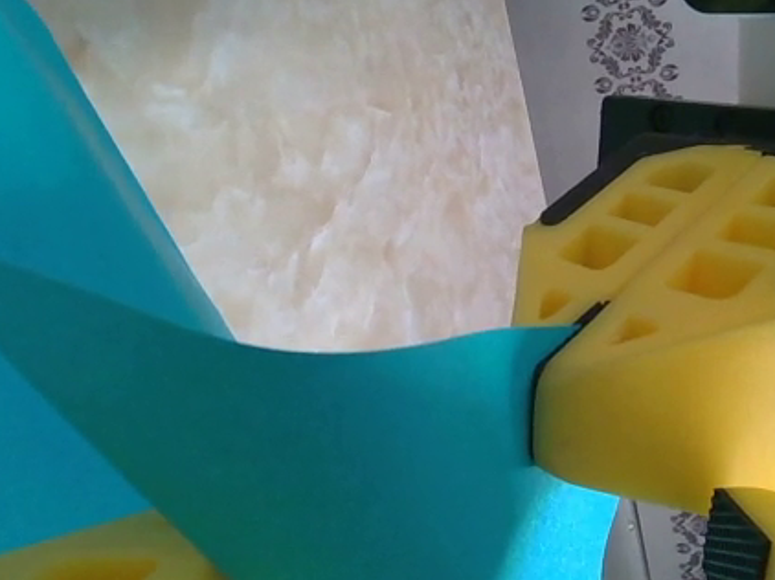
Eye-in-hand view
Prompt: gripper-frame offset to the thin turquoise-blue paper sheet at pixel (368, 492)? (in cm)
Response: Left 1cm, up 2cm, back 2cm

